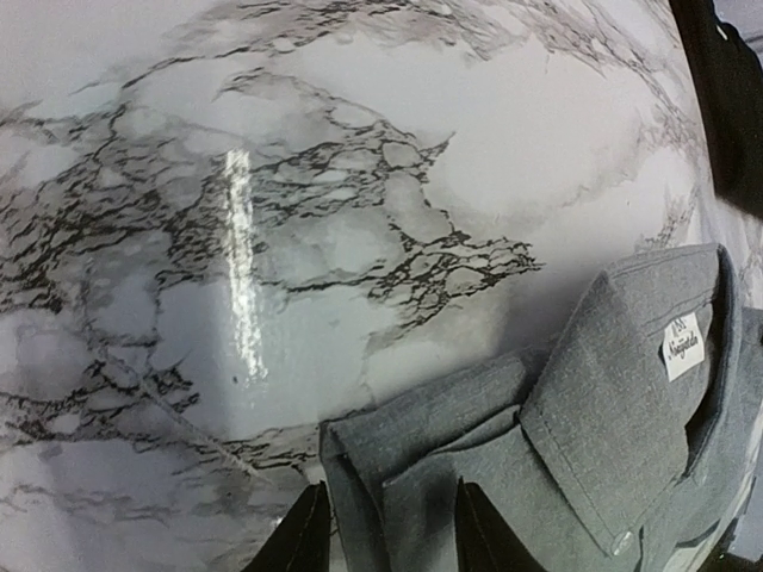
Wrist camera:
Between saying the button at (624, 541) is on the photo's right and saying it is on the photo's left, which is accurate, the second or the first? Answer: the first
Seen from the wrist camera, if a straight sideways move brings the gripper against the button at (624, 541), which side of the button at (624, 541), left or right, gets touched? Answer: left
